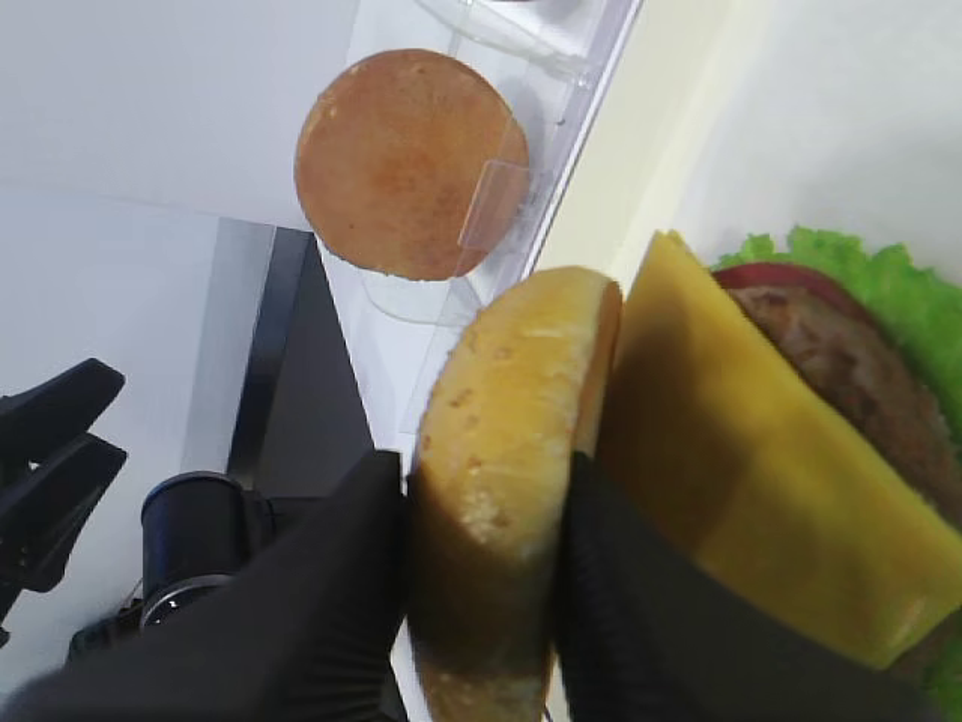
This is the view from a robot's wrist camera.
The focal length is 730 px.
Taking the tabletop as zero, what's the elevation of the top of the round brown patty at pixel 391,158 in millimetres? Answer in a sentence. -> The top of the round brown patty at pixel 391,158 is 95 mm above the tabletop.
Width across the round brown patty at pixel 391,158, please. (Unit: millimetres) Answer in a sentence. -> Edge to edge, the round brown patty at pixel 391,158 spans 90 mm.
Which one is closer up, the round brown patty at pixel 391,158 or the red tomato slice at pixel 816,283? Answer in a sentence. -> Measured from the camera, the closer of the round brown patty at pixel 391,158 and the red tomato slice at pixel 816,283 is the red tomato slice.
